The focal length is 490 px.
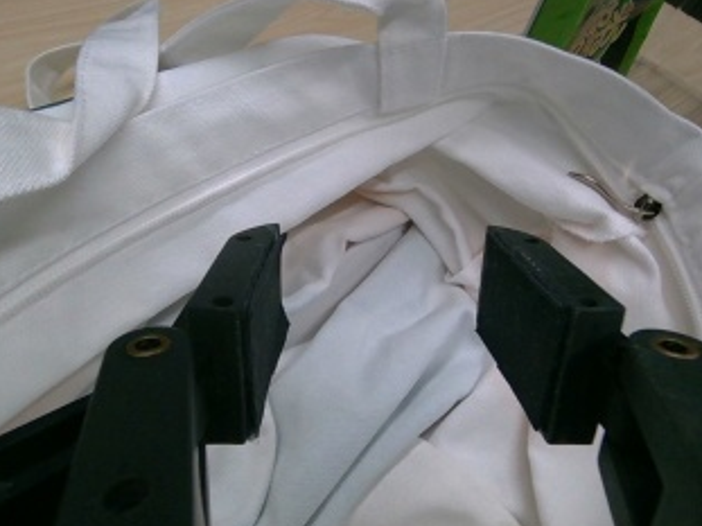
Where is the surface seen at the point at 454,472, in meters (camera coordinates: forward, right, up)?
(0.173, 0.037, -0.075)

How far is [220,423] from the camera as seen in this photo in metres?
0.082

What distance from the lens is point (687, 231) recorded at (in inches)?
6.63

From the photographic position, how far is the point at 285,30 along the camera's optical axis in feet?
1.108

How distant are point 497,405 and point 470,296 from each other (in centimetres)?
5.3

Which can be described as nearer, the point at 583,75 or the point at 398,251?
the point at 583,75

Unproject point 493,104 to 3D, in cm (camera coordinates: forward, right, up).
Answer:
(19.7, 5.7, 6.4)

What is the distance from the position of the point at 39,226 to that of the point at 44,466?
86 mm

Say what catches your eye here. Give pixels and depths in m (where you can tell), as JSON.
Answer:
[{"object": "small metal ring", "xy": [646, 204]}, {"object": "white tote bag", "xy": [346, 188], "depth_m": 0.188}]

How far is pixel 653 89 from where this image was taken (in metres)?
0.379

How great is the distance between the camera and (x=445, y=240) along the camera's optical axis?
22.5 centimetres

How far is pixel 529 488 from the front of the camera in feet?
0.568

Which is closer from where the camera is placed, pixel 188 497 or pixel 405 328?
pixel 188 497

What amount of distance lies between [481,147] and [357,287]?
0.077 meters

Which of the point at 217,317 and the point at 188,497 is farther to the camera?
the point at 217,317

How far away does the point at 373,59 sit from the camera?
173mm

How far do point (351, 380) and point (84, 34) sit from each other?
0.272 m

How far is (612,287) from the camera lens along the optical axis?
0.177m
